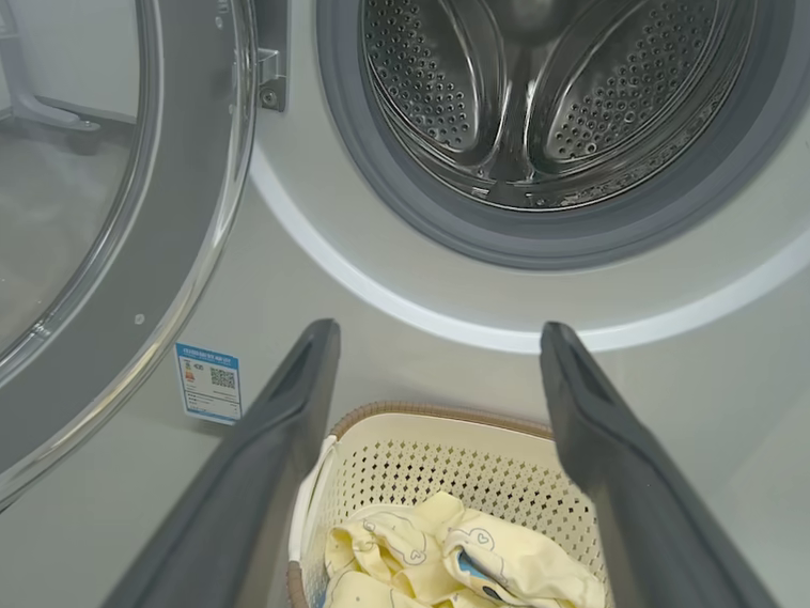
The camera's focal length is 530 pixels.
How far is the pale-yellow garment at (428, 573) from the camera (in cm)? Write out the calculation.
Real size ≈ 21.8 cm
Opposite edges: (329, 576), (587, 569)
Apparent size = √((587 - 329)² + (576 - 569)²) = 258 px
Depth = focal length × real size / apparent size = 530 × 21.8 / 258 = 44.8 cm
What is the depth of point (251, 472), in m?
0.074
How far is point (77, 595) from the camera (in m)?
0.440
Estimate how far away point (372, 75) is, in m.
0.414
